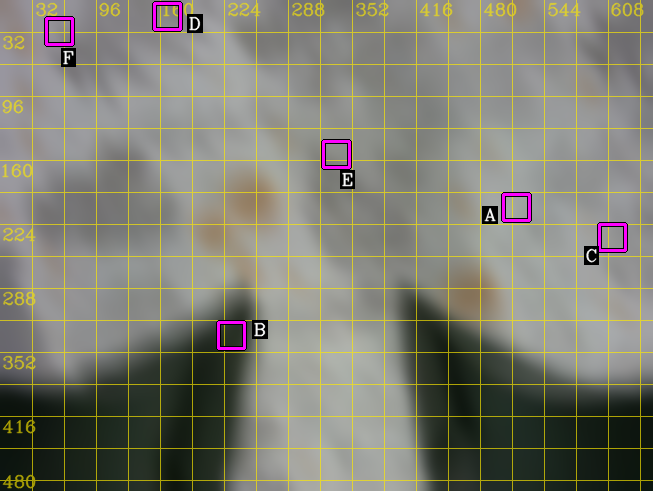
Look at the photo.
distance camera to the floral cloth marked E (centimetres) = 30
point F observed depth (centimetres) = 31
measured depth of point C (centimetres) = 29
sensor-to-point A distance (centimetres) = 29
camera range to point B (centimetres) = 11
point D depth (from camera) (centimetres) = 30
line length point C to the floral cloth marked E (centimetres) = 21
